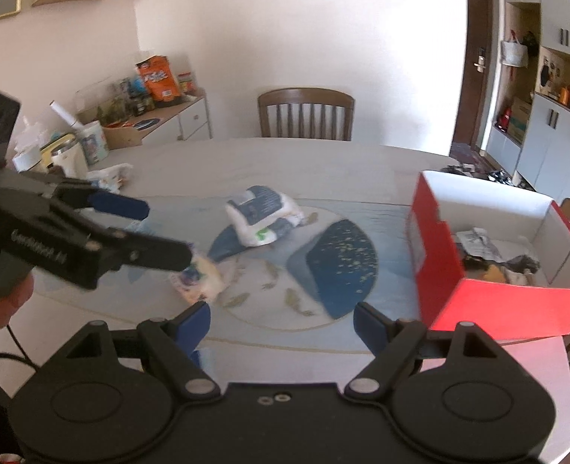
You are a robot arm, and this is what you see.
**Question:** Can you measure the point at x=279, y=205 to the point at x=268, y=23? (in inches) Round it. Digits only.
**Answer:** 43

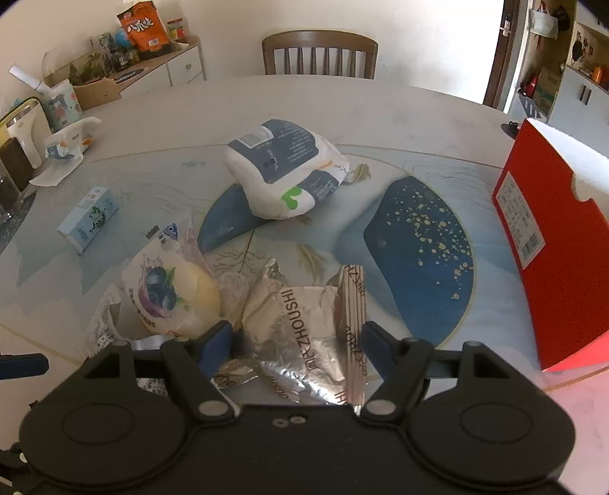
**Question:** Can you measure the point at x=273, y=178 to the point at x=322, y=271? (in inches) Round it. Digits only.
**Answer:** 3

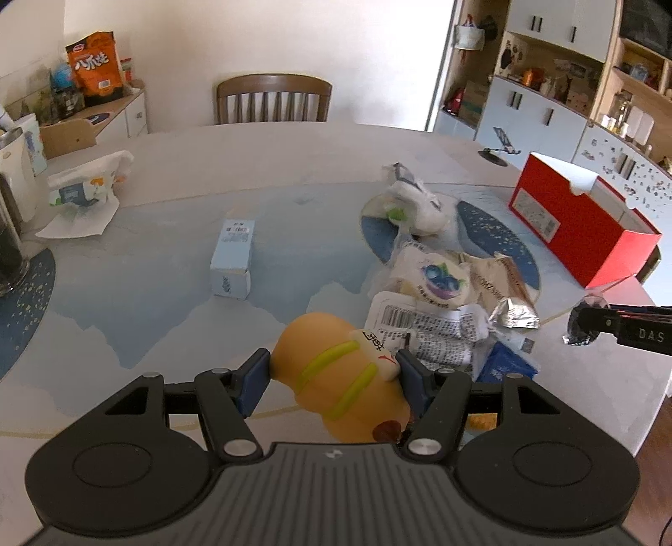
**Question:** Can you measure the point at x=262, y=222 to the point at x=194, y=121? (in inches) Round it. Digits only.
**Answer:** 41

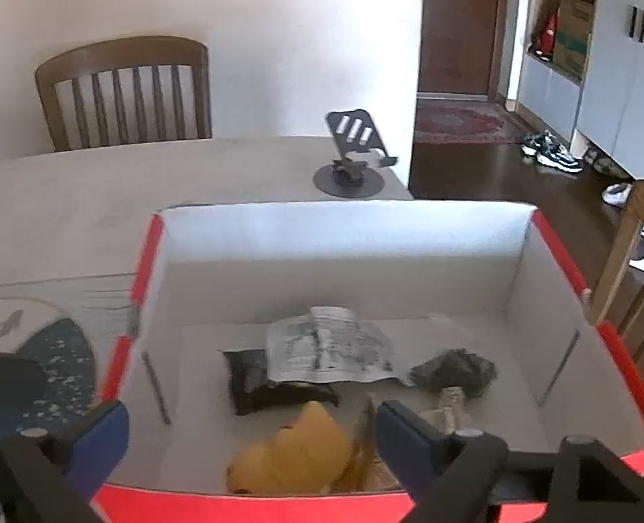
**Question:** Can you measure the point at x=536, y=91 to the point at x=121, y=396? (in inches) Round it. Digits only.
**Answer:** 119

